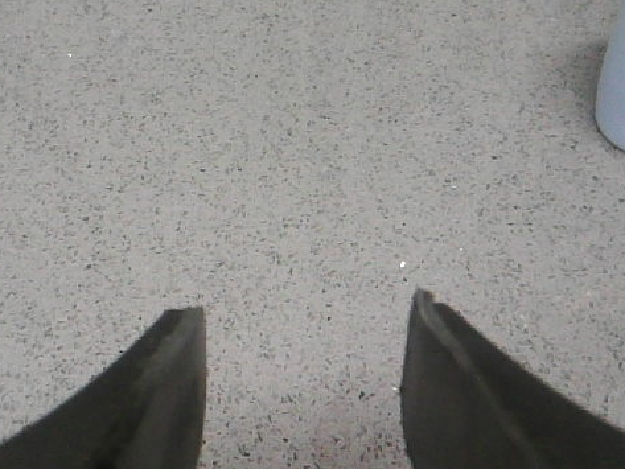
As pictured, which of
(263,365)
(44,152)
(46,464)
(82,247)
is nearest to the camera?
(46,464)

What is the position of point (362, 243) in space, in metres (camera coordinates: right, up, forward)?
(0.026, -0.005, 0.338)

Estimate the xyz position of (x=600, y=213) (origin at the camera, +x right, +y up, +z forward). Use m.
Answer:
(0.151, 0.011, 0.344)

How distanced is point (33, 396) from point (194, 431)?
0.727 ft

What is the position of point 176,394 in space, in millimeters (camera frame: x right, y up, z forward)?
(-21, -24, 100)

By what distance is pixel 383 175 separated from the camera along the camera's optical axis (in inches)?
14.17

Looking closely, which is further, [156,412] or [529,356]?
[529,356]

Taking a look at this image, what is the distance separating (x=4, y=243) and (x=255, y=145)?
144 millimetres

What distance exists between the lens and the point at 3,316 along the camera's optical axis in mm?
321

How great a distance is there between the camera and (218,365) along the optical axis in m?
0.307

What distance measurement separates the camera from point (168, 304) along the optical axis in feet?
1.061

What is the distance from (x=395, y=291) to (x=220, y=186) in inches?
4.44

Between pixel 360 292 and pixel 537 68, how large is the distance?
7.48 inches

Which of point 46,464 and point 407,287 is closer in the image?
point 46,464

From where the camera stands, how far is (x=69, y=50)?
41.6cm

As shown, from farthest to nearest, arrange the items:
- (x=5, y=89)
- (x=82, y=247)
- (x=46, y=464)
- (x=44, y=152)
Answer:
(x=5, y=89) → (x=44, y=152) → (x=82, y=247) → (x=46, y=464)

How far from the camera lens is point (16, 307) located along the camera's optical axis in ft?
1.062

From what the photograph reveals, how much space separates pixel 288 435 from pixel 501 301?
120 millimetres

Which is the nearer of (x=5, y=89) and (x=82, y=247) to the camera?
(x=82, y=247)

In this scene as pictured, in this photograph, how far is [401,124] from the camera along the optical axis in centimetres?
37.8

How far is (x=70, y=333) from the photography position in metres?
0.316

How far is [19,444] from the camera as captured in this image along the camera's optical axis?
7.5 centimetres

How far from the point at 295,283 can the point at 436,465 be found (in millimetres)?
225
